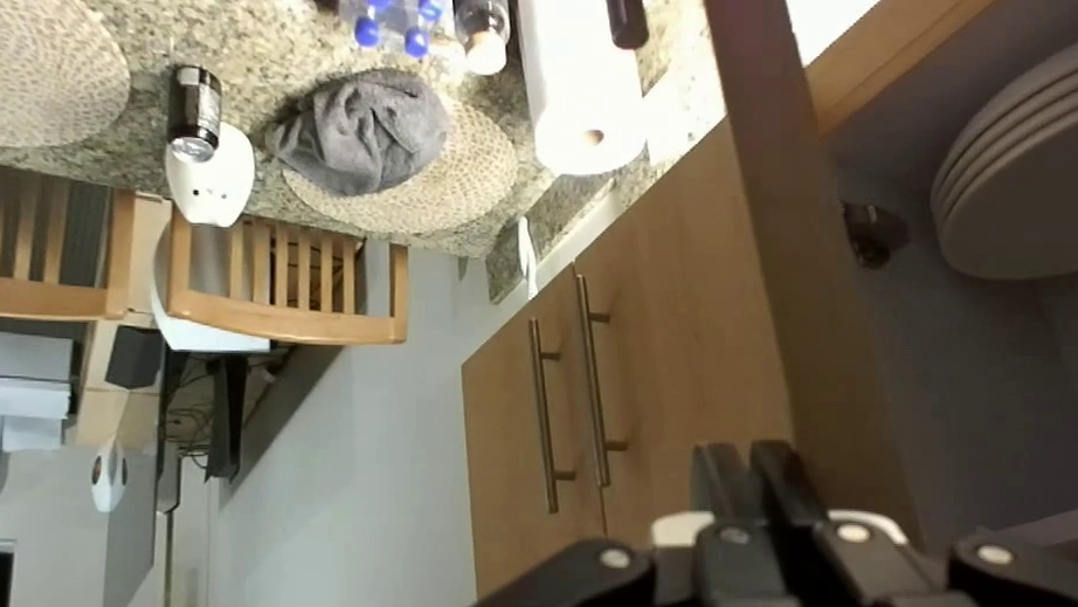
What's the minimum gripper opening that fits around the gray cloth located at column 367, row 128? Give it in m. 0.186
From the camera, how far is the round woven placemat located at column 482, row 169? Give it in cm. 144.5
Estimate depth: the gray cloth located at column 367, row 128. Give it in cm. 124.4
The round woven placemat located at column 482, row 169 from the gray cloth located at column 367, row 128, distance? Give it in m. 0.244
